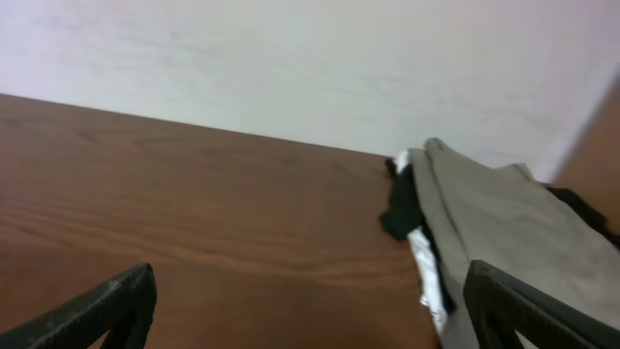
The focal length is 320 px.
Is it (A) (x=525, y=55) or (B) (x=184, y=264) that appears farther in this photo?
(A) (x=525, y=55)

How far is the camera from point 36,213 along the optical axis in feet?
1.10

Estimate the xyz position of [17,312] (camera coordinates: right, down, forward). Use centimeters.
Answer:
(-22.5, 10.8, 24.3)

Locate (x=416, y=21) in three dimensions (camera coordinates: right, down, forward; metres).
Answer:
(0.182, -0.253, 0.523)

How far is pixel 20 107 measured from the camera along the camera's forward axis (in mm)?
547

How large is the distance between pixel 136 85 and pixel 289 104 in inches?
11.23

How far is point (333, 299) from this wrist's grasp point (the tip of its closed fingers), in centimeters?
23.2

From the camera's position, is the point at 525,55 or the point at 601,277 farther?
the point at 525,55

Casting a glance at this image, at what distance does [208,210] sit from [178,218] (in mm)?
37

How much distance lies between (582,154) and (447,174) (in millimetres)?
360

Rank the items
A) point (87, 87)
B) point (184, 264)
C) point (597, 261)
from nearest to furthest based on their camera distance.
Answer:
point (184, 264) < point (597, 261) < point (87, 87)

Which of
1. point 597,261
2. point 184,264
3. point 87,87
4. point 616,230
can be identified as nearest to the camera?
point 184,264

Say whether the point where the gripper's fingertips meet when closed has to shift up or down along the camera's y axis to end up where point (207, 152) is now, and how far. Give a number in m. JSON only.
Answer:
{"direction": "up", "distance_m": 0.069}

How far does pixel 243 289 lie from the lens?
29.9 cm

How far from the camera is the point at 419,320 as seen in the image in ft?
1.00

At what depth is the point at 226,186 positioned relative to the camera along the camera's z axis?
44.7 cm

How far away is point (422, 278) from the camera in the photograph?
0.34m

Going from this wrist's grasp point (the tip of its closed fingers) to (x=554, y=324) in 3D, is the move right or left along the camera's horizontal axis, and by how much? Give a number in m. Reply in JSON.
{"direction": "right", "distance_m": 0.050}

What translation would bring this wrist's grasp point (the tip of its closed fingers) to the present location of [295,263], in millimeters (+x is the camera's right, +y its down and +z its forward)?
(-12, 63, 246)

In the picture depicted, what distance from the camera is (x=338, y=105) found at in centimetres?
59.3

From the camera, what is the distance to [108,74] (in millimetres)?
570

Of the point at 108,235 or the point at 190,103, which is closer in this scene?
the point at 108,235

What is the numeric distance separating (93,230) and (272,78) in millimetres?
373

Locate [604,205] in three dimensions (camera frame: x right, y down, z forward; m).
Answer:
(0.507, 0.054, 0.532)

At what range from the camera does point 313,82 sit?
0.57 meters

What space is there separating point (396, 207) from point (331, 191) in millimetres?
99

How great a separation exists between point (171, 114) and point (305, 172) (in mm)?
293
